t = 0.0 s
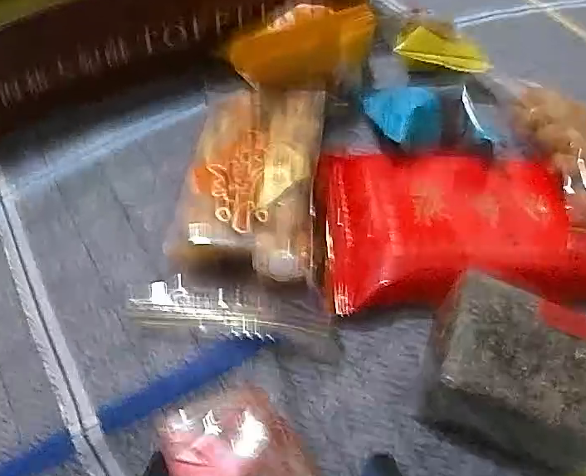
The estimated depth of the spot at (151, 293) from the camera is 15.1 centimetres.
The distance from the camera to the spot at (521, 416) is 11.1 centimetres.
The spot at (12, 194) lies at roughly 17.6 centimetres from the camera.
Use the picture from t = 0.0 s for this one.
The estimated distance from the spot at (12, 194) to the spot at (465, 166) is 16.6 centimetres.
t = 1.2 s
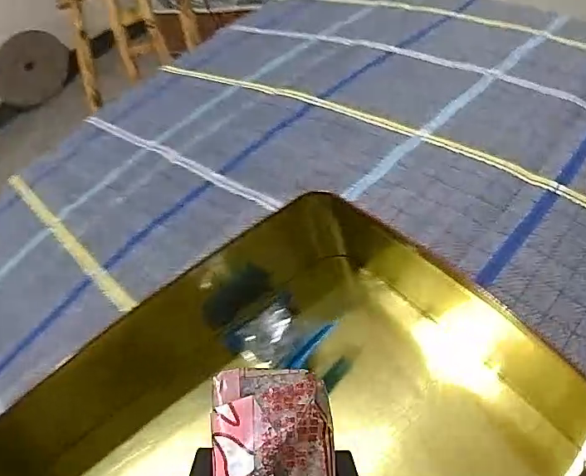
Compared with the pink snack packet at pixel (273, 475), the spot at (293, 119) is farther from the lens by 30.8 centimetres.
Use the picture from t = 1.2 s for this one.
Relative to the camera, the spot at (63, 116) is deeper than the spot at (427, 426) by 226.3 centimetres.
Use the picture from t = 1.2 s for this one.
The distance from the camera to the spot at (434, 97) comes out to 37.8 centimetres.
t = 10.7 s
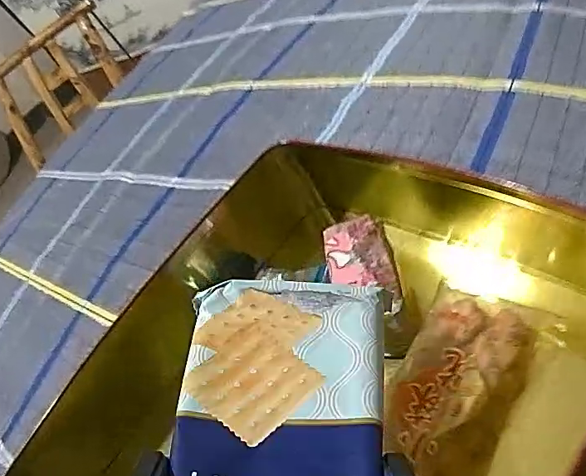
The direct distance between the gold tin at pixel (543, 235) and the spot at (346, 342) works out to 8.7 centimetres.
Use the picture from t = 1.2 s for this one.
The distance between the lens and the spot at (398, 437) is 19.7 centimetres.
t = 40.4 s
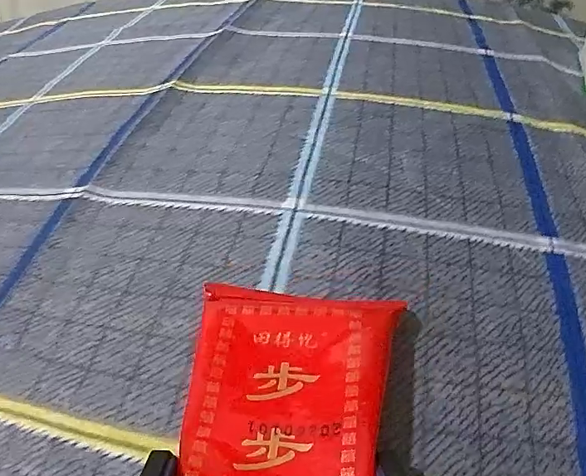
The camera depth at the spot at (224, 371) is 12.8 centimetres.
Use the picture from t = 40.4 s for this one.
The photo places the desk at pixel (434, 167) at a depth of 22.7 centimetres.
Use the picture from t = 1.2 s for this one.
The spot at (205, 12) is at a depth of 185.4 centimetres.
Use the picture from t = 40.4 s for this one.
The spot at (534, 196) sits 21.2 centimetres from the camera.
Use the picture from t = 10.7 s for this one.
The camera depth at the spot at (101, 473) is 21.2 centimetres.
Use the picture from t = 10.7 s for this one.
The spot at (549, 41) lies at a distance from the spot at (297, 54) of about 20.4 centimetres.
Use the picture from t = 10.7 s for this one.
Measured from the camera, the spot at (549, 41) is 29.1 centimetres away.
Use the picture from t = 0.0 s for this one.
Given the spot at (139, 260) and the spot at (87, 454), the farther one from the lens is the spot at (139, 260).
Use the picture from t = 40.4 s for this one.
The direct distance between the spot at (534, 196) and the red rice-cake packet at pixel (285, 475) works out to 17.0 centimetres.
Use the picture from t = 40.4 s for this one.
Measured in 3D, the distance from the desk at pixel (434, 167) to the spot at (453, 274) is 6.9 centimetres.
